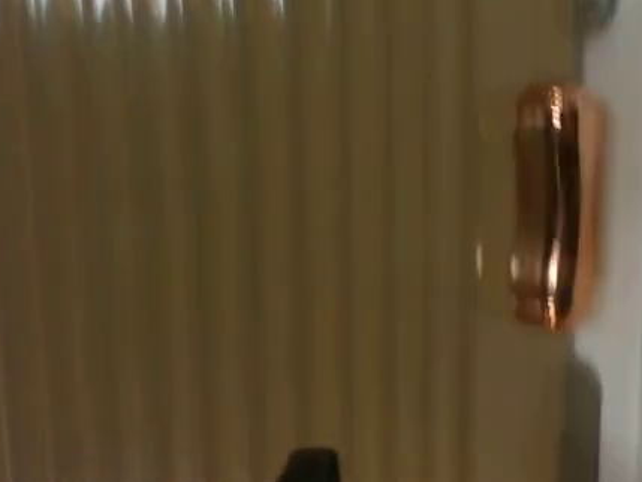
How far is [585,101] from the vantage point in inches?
6.69

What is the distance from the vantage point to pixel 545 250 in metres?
0.176

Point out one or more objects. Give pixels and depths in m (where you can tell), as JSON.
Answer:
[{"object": "box", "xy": [621, 330]}, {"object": "lid", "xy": [211, 240]}, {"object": "copper-coloured handle", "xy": [554, 210], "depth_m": 0.173}]

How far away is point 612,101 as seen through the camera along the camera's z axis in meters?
0.173

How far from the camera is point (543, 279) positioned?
0.176 m
